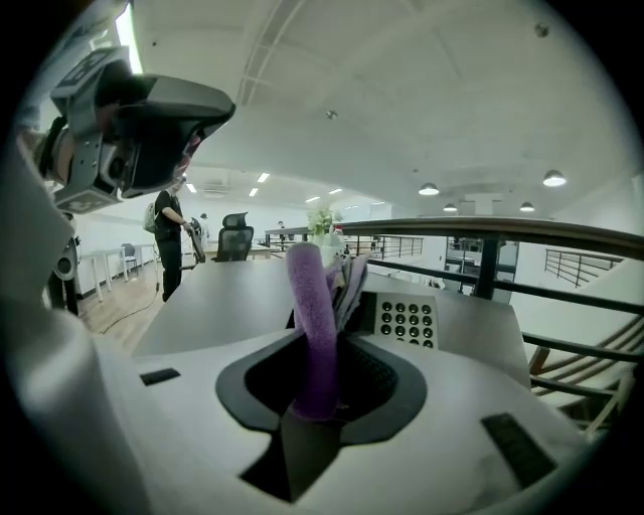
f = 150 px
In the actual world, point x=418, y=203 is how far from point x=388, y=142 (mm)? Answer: 3818 mm or so.
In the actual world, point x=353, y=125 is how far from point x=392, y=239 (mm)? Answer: 4330 mm or so.
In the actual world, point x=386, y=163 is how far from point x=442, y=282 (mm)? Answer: 6177 mm or so.
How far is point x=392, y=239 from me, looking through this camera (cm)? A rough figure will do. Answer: The camera is 574 cm from point x=392, y=239.
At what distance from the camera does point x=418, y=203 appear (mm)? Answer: About 5906 mm from the camera.
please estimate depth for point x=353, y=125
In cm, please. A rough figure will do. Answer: 278 cm from the camera.
